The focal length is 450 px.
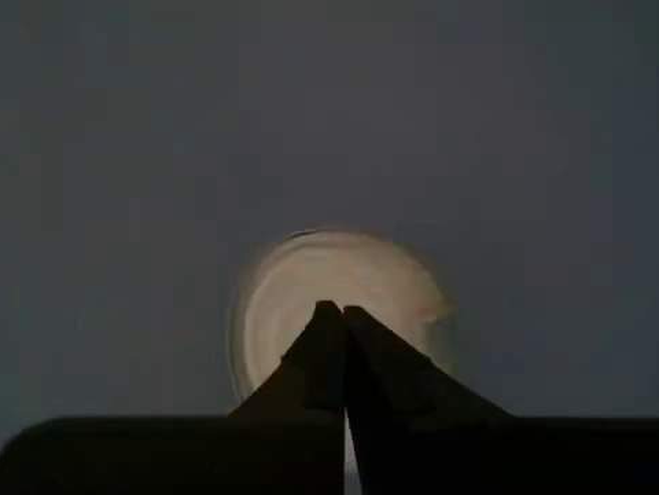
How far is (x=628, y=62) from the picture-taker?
218mm

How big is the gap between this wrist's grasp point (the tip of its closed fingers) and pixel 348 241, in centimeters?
10.3

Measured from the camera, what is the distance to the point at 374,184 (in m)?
0.215

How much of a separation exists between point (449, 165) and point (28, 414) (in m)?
0.235

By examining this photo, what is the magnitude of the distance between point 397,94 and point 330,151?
0.044 meters

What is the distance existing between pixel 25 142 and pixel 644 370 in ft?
1.047

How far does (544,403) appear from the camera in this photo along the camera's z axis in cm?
19.4

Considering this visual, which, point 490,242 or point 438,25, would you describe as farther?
point 438,25

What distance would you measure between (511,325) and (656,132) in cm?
11.3

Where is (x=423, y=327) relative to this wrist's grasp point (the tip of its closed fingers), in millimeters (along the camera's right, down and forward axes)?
(37, 16, 91)

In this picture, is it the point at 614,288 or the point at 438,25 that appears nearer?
the point at 614,288

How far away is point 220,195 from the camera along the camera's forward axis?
218 millimetres

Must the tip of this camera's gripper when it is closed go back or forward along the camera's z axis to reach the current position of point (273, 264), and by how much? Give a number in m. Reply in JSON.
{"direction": "forward", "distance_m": 0.101}

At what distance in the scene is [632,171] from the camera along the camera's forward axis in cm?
20.9

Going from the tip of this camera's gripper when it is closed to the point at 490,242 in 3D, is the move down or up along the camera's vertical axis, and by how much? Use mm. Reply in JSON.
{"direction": "up", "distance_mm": 22}

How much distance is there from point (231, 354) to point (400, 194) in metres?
0.109

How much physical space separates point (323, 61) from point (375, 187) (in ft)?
0.237

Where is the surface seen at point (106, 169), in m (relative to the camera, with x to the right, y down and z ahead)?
(-0.116, -0.040, 0.224)

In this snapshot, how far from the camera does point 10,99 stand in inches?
9.26

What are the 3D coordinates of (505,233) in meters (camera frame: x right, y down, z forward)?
(0.080, -0.007, 0.207)

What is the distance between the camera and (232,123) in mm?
225

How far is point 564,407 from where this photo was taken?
19.3 cm

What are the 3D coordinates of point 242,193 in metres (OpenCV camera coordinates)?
(-0.043, -0.027, 0.218)

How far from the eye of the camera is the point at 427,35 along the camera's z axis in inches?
8.92

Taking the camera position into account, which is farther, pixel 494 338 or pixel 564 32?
pixel 564 32
